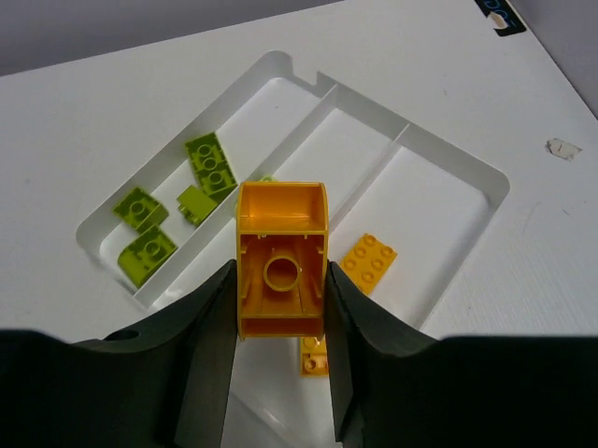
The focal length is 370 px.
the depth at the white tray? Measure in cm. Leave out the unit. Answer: 34.0
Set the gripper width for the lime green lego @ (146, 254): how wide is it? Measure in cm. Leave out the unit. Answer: 4.3
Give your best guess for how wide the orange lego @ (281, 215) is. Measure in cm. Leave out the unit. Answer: 3.2
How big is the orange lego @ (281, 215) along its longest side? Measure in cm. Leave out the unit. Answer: 5.8
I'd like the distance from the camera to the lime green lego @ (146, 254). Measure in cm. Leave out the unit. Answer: 30.0
